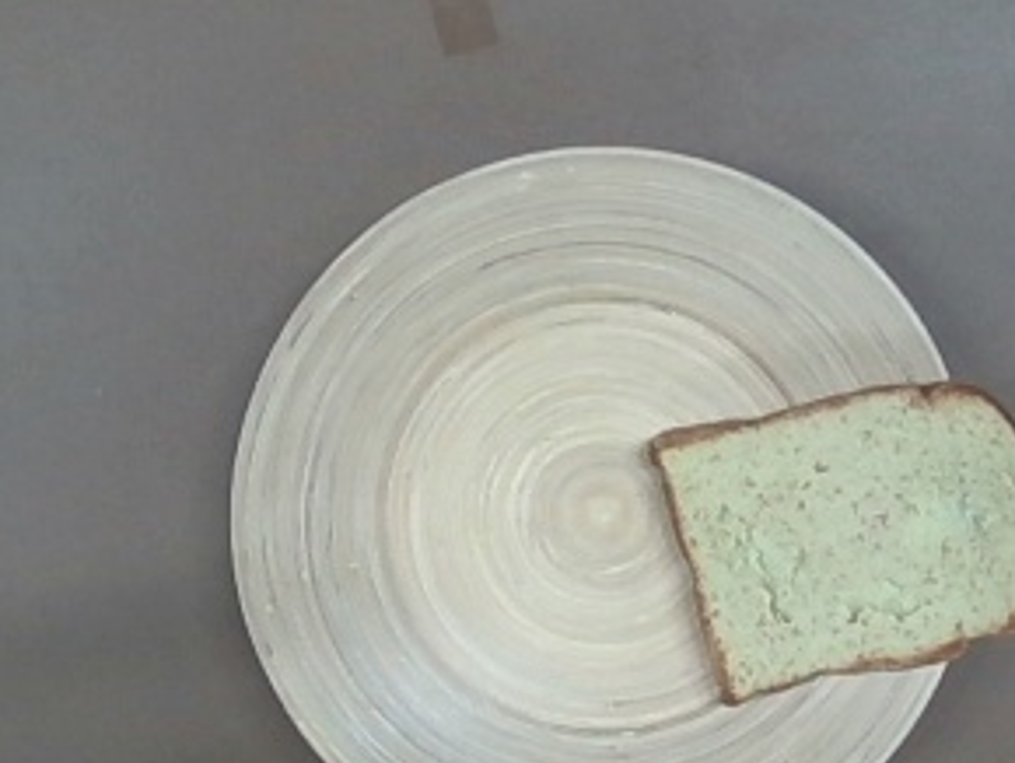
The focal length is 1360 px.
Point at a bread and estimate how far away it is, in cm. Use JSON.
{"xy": [866, 533], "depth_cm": 53.0}
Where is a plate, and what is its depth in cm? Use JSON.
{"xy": [453, 537], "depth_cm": 57.8}
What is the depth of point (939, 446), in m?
0.516
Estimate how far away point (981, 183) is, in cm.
55.9
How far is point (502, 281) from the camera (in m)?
0.550
